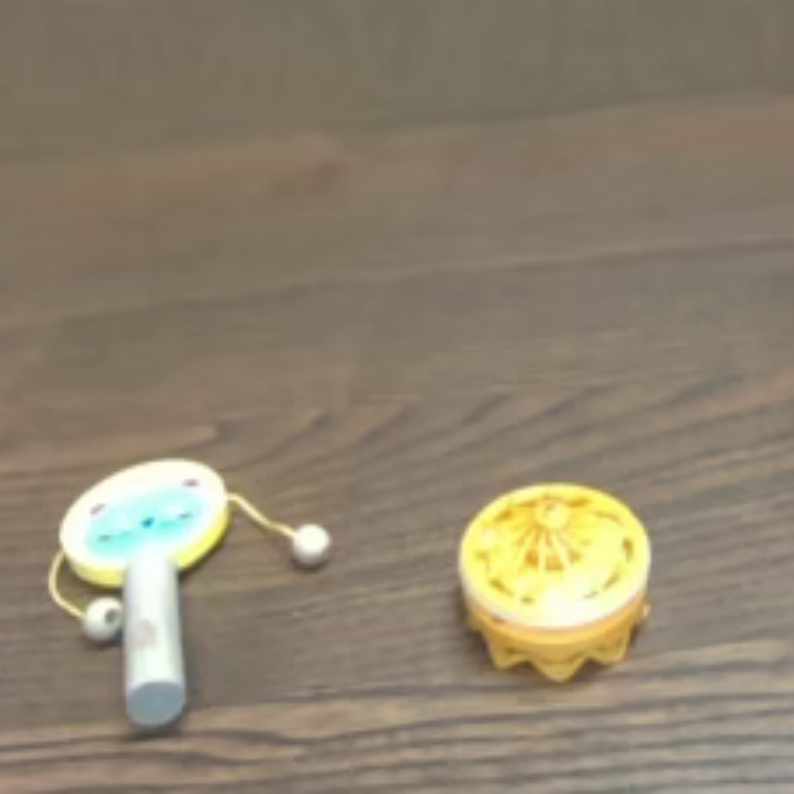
true width of the round yellow toy at (554,557): 4.8 cm.
the round yellow toy at (554,557) observed depth: 30.5 cm.
